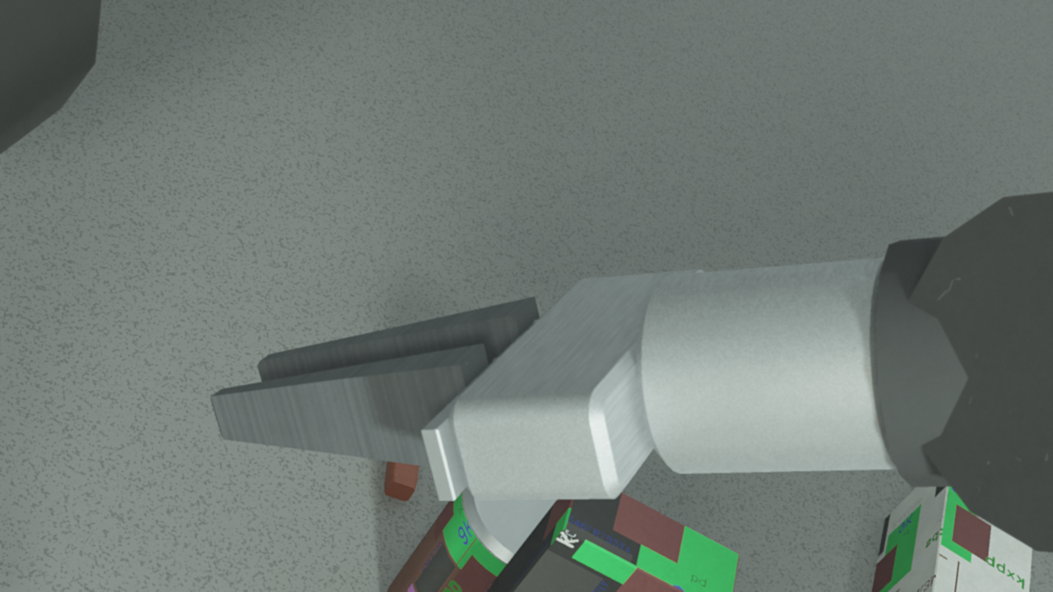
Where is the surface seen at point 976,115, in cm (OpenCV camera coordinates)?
(45.6, -18.3, 158.2)

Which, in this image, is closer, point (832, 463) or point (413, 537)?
point (832, 463)

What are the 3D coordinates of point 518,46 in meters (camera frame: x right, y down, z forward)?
(-0.006, -0.204, 1.275)

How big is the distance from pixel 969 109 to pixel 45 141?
981 mm

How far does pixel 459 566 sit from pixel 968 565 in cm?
35.8

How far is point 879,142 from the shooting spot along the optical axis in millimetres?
1447

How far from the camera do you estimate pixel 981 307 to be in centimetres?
41.9

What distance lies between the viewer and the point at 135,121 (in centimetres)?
100.2

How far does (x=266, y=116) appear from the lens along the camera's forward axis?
1.07 metres

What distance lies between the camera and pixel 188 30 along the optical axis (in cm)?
109.2

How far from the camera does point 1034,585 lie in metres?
1.10

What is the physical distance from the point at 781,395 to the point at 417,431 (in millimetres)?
127

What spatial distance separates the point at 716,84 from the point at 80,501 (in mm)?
770

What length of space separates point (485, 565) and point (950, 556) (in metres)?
0.34

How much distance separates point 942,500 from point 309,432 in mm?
569

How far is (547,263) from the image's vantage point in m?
1.09

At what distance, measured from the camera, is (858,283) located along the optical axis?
0.45 meters

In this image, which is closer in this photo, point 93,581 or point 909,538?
point 93,581

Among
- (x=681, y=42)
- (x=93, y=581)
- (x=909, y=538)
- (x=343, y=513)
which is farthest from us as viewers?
(x=681, y=42)

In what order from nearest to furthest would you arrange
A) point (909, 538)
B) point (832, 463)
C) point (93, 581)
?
1. point (832, 463)
2. point (93, 581)
3. point (909, 538)

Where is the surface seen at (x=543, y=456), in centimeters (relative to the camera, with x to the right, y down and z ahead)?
(0.5, 4.8, 46.1)

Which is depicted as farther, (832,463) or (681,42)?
(681,42)

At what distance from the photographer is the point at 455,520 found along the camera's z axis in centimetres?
76.2
